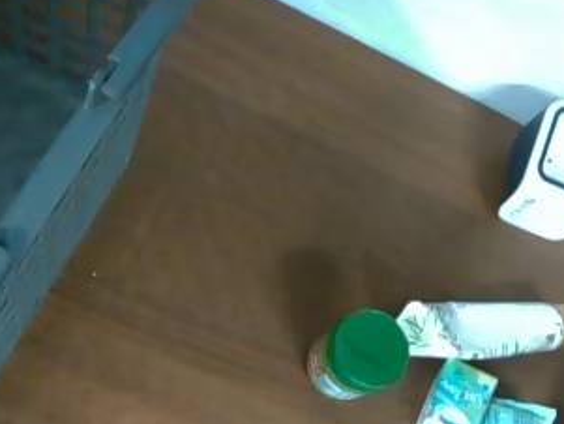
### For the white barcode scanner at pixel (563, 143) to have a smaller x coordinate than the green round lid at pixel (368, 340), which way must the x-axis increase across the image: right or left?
left

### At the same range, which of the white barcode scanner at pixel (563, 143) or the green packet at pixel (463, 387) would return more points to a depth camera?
the white barcode scanner

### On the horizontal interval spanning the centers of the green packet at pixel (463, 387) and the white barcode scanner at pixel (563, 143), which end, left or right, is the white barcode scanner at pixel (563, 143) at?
right

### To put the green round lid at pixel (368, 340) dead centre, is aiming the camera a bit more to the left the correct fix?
no

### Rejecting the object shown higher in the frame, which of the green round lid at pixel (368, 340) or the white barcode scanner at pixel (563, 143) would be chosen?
the green round lid

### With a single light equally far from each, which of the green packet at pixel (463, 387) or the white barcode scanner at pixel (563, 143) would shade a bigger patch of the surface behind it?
the white barcode scanner

